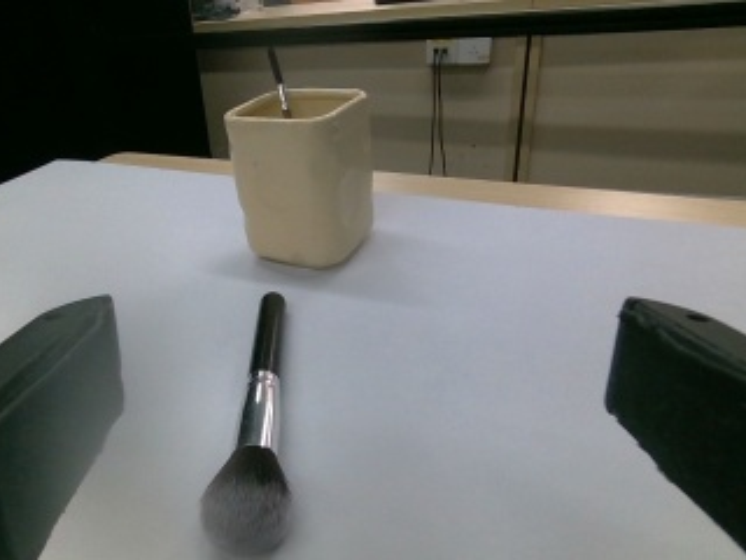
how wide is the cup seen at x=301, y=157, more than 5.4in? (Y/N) N.
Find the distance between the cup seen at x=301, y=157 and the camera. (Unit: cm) About 31.4cm.
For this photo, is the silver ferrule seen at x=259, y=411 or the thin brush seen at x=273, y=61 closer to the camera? The silver ferrule.
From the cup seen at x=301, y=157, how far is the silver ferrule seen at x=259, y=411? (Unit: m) About 0.160m.
